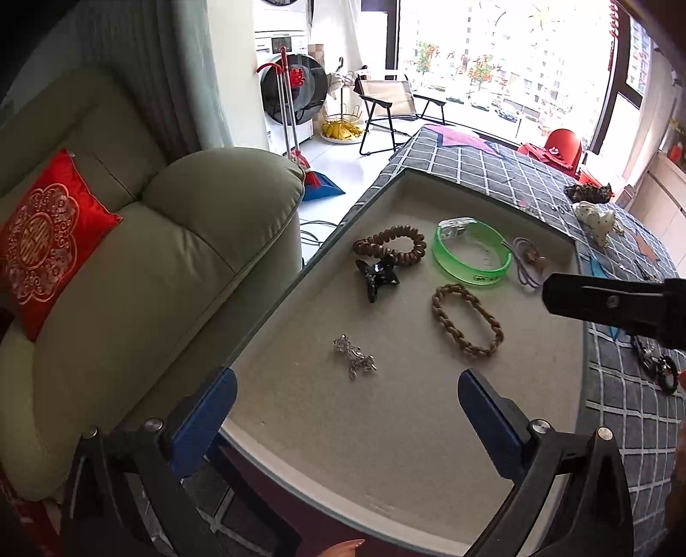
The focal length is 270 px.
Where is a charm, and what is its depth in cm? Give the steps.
Location: (363, 362)
Opposite edges: (344, 334), (364, 373)
Span in the image = √((364 - 344)² + (373 - 334)²) = 44 px
Physical span ≈ 2.9 cm
Distance from the camera = focal length × physical span / span in the image = 270 × 2.9 / 44 = 17.8 cm
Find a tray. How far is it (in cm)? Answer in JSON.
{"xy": [384, 449], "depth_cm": 13.4}
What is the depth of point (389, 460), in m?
0.130
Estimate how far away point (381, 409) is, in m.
0.149
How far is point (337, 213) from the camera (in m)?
1.198
